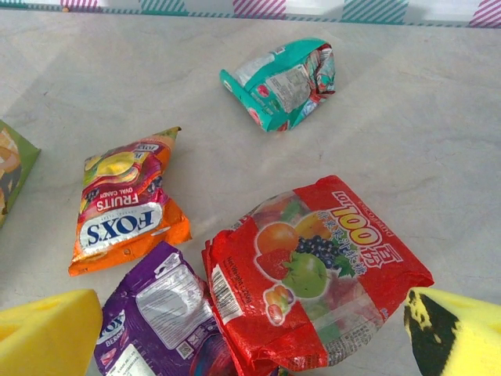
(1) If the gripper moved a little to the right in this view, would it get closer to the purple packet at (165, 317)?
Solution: no
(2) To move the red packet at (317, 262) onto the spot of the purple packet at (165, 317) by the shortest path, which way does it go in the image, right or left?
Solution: left
